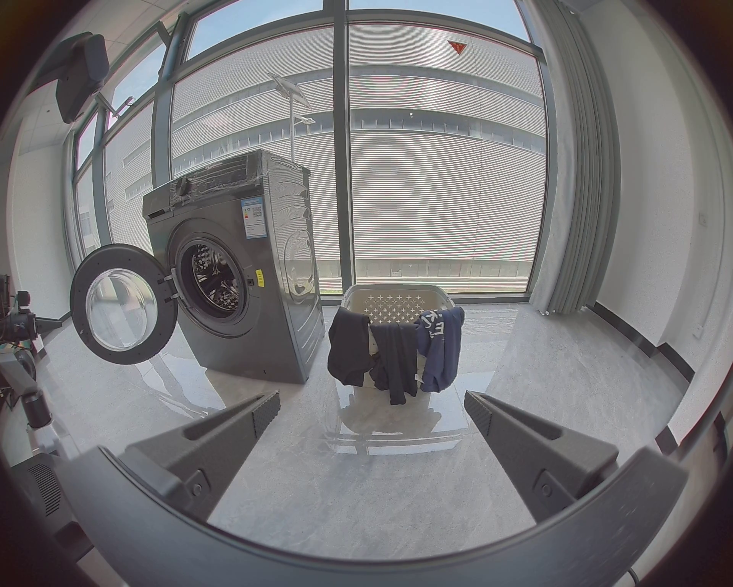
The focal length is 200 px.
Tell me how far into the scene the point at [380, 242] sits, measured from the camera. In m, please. 1.300 meters
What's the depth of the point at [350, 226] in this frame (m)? 1.152 meters
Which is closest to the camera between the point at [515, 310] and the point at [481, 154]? the point at [481, 154]
